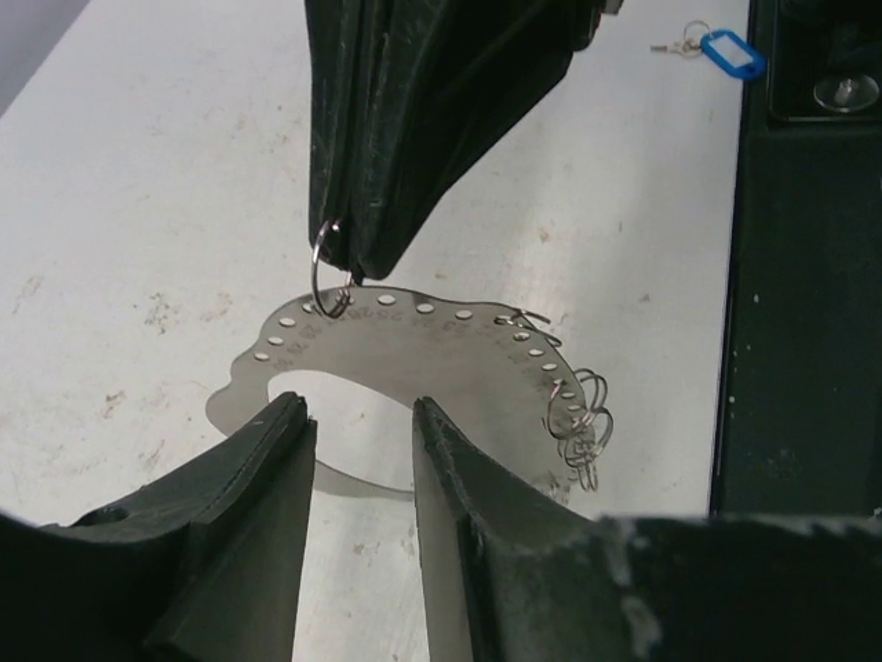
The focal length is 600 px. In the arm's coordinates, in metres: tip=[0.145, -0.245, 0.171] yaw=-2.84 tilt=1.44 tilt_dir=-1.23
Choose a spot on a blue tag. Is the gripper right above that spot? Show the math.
Blue tag: at (728, 51)
Where the gripper would land: (466, 546)
Gap right in the image: about 0.191 m
Gap up in the image: about 0.293 m
Image right, in the arm's axes = (cos(yaw), sin(yaw)) = (cos(-2.84), sin(-2.84)) = (-0.955, -0.297)
Image up, in the arm's axes = (-sin(yaw), cos(yaw)) = (0.297, -0.955)
Move = gap right * image right + gap up * image up = 0.191 * (-0.955, -0.297) + 0.293 * (0.297, -0.955) = (-0.095, -0.337) m
Target = tip + move = (0.145, -0.245) + (-0.095, -0.337) = (0.050, -0.582) m
Length of the move = sqrt((-0.095)^2 + (-0.337)^2) = 0.350 m
Lined up (within 0.02 m)? 0.350 >= 0.02, so no
